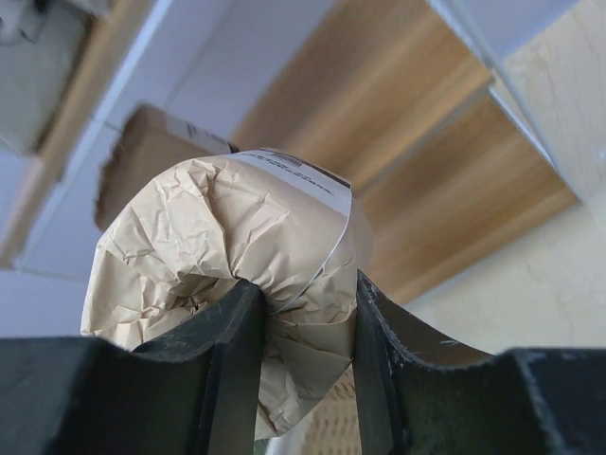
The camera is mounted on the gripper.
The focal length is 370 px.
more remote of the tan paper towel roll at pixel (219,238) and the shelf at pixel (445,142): the shelf
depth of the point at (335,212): 130 mm
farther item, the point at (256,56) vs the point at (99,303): the point at (256,56)
